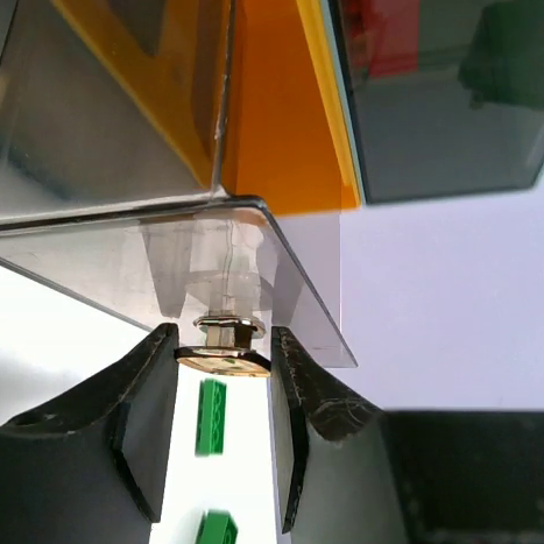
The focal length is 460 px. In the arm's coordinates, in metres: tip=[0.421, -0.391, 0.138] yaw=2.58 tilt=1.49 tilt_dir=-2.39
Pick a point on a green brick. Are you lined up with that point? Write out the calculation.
Green brick: pixel (217, 536)
Where the gripper would land if lowered straight down: (224, 335)
Offset right in the image ≈ 0.272 m
Offset up in the image ≈ -0.083 m
Image right, in the arm's axes = (cos(yaw), sin(yaw)) = (cos(2.58), sin(2.58)) = (-0.846, 0.533)
Image up, in the arm's axes = (-sin(yaw), cos(yaw)) = (-0.533, -0.846)
Move = offset right × image right + offset up × image up = 0.272 × (-0.846, 0.533) + (-0.083) × (-0.533, -0.846) = (-0.186, 0.215) m
Target = tip + move = (0.421, -0.391) + (-0.186, 0.215) = (0.235, -0.176) m
Length of the move = √((-0.186)² + 0.215²) = 0.284 m
Lined up (within 0.02 m)? 0.284 ≥ 0.02, so no
